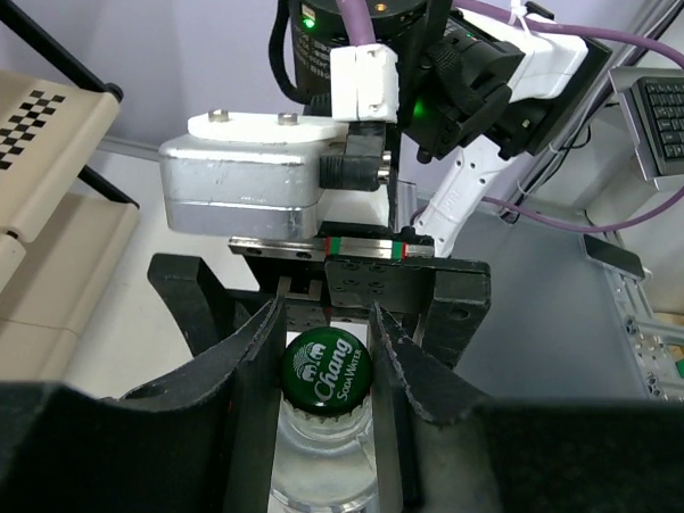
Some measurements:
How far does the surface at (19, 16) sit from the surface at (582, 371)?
94.6 centimetres
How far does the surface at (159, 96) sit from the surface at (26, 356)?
49.1 centimetres
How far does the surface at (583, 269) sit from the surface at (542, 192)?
19.4 centimetres
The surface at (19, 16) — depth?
50.1 centimetres
